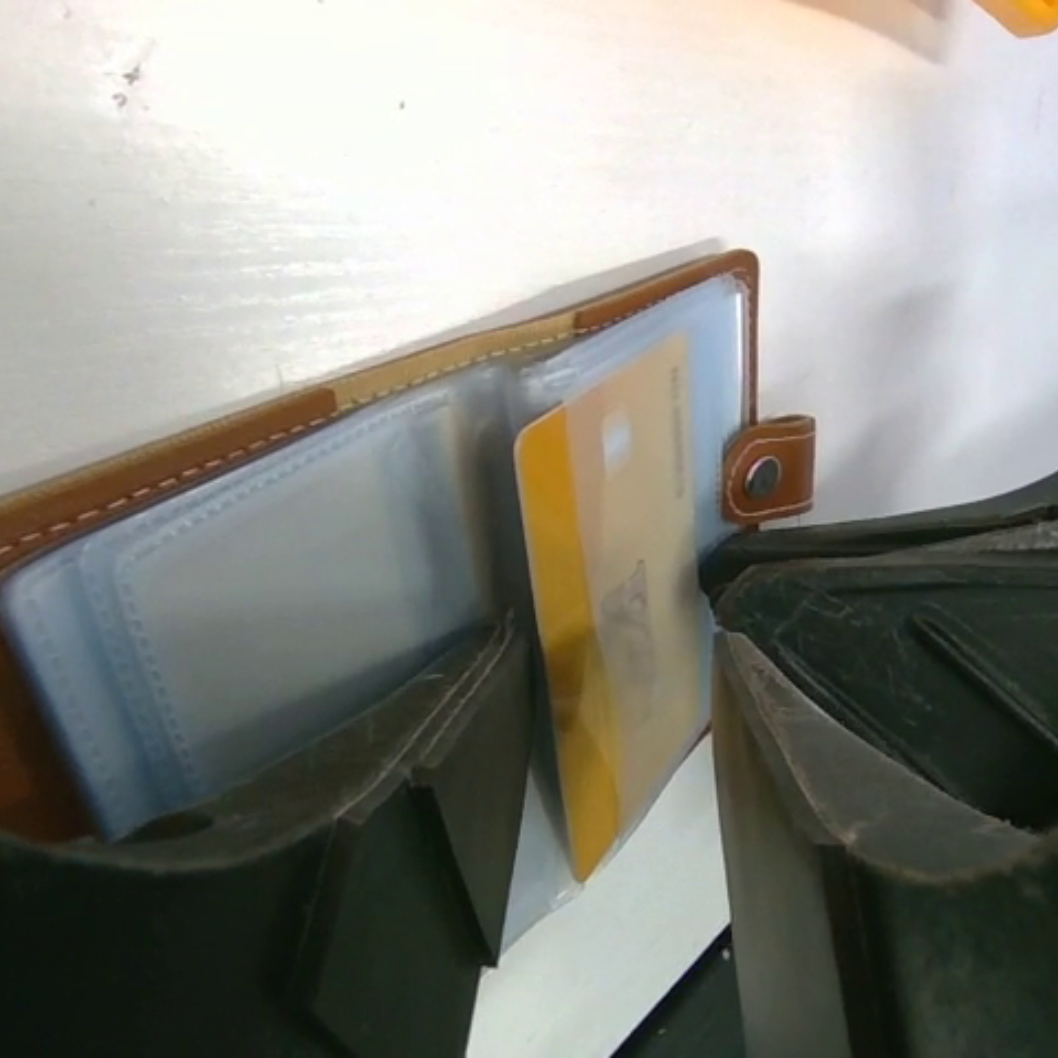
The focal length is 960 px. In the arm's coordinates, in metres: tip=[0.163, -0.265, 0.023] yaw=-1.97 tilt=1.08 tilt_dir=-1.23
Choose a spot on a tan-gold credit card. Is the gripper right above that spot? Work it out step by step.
Tan-gold credit card: at (600, 457)
Going straight down, the gripper lands at: (568, 633)
Error right in the image ≈ 0.009 m
Error up in the image ≈ 0.028 m
Image right, in the arm's axes = (cos(yaw), sin(yaw)) = (cos(-1.97), sin(-1.97)) = (-0.389, -0.921)
Image up, in the arm's axes = (-sin(yaw), cos(yaw)) = (0.921, -0.389)
Move = error right * image right + error up * image up = 0.009 * (-0.389, -0.921) + 0.028 * (0.921, -0.389) = (0.022, -0.019) m
New position = tip + move = (0.163, -0.265) + (0.022, -0.019) = (0.185, -0.284) m
Distance to move = sqrt(0.022^2 + (-0.019)^2) = 0.029 m
Lined up (within 0.02 m)? 0.029 >= 0.02, so no
